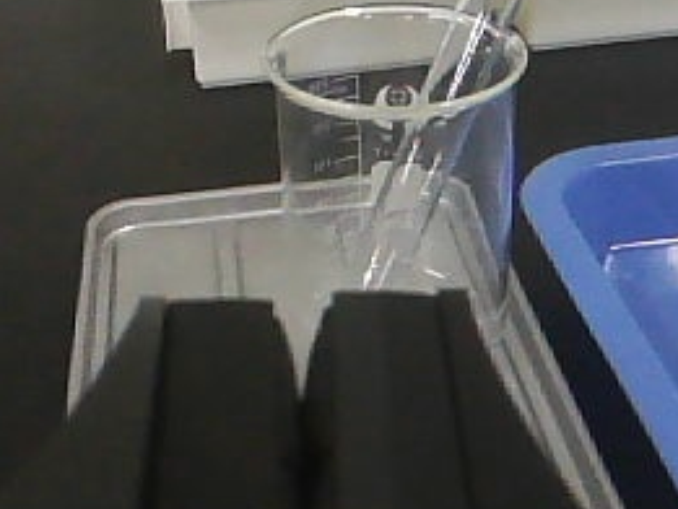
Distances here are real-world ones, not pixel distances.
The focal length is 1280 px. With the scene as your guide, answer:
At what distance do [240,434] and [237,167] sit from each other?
1.384 feet

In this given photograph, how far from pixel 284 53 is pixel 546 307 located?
125 mm

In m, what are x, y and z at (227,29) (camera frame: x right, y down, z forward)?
(-0.050, -0.100, 0.564)

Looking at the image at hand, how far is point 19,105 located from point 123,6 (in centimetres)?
11.9

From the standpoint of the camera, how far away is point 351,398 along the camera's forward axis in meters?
0.101

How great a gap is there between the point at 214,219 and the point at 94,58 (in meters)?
0.174

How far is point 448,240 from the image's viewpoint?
0.373 m

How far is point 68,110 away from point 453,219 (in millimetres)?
260

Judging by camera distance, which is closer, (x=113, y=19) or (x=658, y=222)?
(x=658, y=222)

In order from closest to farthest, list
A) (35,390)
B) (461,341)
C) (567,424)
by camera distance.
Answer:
(461,341) < (567,424) < (35,390)

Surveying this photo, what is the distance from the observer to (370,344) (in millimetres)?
109

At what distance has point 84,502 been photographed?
8.8 centimetres

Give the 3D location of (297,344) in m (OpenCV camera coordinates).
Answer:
(-0.013, 0.027, 0.396)

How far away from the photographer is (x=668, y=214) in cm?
45.0

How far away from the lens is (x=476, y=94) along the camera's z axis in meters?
0.349

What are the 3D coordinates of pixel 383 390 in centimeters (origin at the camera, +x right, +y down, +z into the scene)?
(0.3, 1.1, 10.3)

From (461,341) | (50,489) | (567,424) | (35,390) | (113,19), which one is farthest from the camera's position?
(113,19)

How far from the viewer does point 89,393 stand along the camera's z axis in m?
0.106

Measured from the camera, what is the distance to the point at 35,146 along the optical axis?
54.3 cm

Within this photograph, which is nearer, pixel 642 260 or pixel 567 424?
pixel 567 424

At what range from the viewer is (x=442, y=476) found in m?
0.095

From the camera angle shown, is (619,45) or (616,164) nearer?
(616,164)
